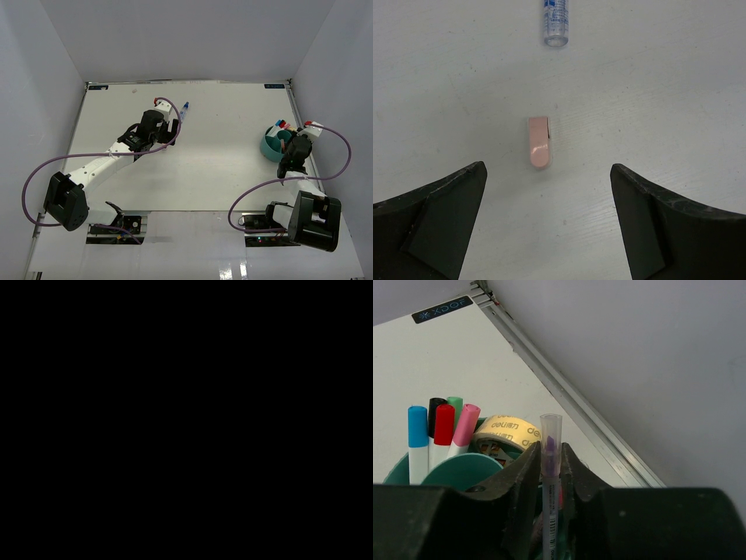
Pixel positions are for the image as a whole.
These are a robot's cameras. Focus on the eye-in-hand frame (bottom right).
> How far is the yellow tape roll near column 507, row 433 from where the fingertips are (cm)? Round it.
3
